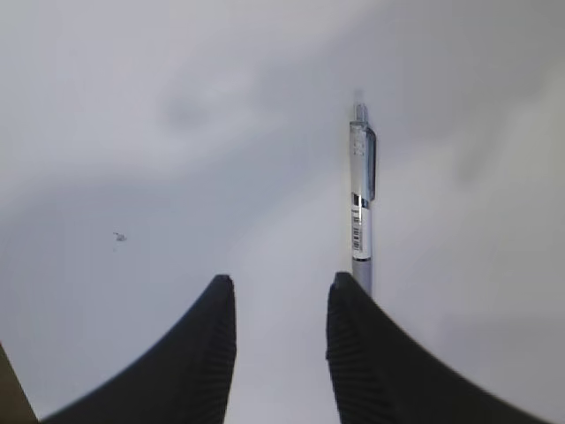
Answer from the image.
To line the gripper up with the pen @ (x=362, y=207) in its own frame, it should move 2.1 inches to the right and 1.7 inches down.
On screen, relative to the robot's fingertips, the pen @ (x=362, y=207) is higher.
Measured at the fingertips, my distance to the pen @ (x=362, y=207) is 6.0 inches.
